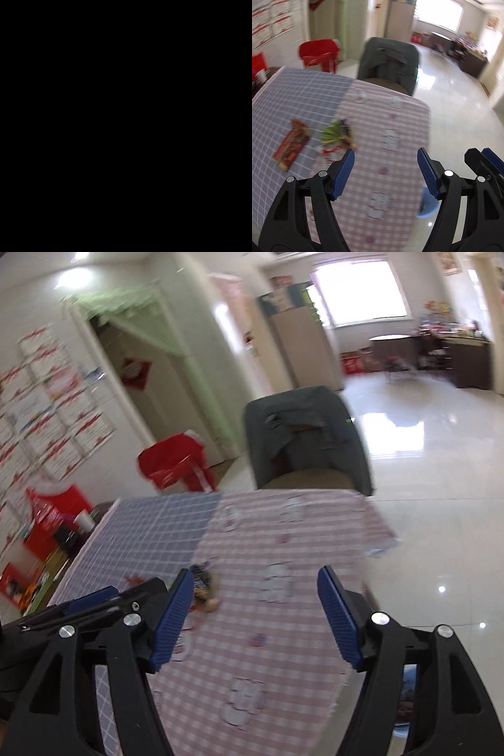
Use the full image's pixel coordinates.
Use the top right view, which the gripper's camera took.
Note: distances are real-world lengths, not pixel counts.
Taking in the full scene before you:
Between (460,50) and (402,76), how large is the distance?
345.7 centimetres

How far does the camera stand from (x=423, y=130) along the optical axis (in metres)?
0.41

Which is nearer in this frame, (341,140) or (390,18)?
(341,140)

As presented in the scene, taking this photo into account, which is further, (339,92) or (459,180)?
(339,92)

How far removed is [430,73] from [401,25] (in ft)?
5.80

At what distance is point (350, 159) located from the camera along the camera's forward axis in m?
0.11

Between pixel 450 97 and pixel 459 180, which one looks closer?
pixel 459 180

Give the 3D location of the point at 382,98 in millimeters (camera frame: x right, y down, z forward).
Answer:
(18, -111, 477)

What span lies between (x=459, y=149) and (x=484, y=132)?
74.5cm

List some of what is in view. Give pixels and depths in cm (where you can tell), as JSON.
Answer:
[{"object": "grey jacket", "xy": [389, 62], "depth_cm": 95.5}, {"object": "blue trash bin", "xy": [428, 208], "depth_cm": 68.9}, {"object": "red snack wrapper", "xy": [291, 143], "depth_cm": 31.8}, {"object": "paper cup", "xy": [261, 75]}, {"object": "pink-checked cloth", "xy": [385, 190], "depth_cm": 28.8}]

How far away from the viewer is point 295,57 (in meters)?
0.97

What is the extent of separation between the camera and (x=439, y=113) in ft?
4.83

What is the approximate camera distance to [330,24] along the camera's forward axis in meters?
1.41

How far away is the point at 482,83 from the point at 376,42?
3.60m

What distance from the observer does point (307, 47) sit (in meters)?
0.78

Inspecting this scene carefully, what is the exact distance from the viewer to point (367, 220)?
0.23 metres

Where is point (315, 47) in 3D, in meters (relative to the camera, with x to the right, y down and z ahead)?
(-0.574, -0.682, 0.788)

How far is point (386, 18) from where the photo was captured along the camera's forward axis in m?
2.30
